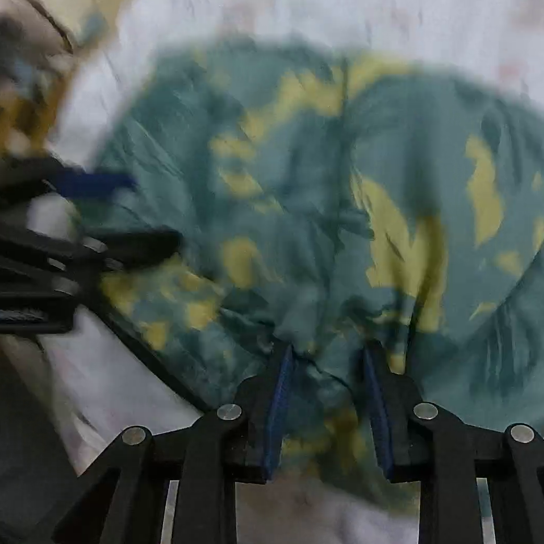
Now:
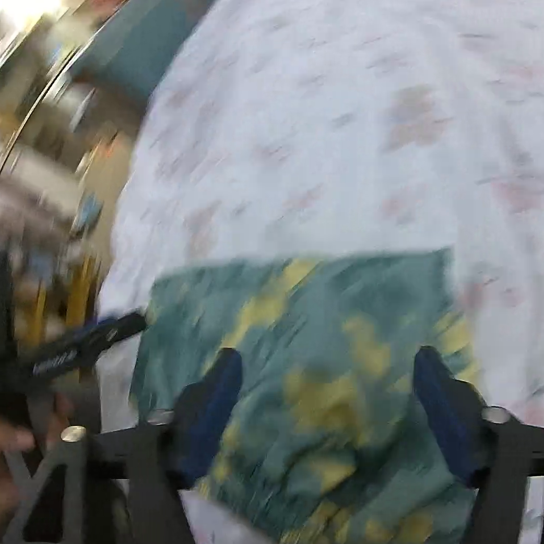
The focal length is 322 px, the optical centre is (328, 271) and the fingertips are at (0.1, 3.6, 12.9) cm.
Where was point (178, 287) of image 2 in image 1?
[197, 56]
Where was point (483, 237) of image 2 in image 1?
out of view
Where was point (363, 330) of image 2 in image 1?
[485, 164]
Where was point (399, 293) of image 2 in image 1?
[530, 147]
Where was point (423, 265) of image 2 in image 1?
out of view
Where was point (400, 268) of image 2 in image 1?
[532, 123]
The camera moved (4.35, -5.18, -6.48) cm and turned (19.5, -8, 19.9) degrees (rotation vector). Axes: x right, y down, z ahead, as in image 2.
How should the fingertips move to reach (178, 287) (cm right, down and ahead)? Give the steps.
Same point in image 1: (197, 56)
Lens distortion: too large to triangulate
Estimated depth ≈ 26.8 cm
Right of the camera ≈ -13.6 cm
Down from the camera ≈ 1.5 cm
From the fingertips = (right, down, depth) - fingertips = (-13.6, 1.5, 26.8) - (0.1, 3.6, 12.9) = (-13.7, -2.1, 13.9) cm
Would the fingertips close on that exact spot? no
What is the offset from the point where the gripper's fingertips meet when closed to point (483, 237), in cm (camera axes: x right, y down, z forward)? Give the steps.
Same point in image 1: out of view, so can't triangulate
Estimated depth ≈ 18.5 cm
Right of the camera ≈ 9.7 cm
Down from the camera ≈ -2.1 cm
From the fingertips = (right, down, depth) - fingertips = (9.7, -2.1, 18.5) - (0.1, 3.6, 12.9) = (9.6, -5.7, 5.6) cm
Would the fingertips close on that exact spot? no
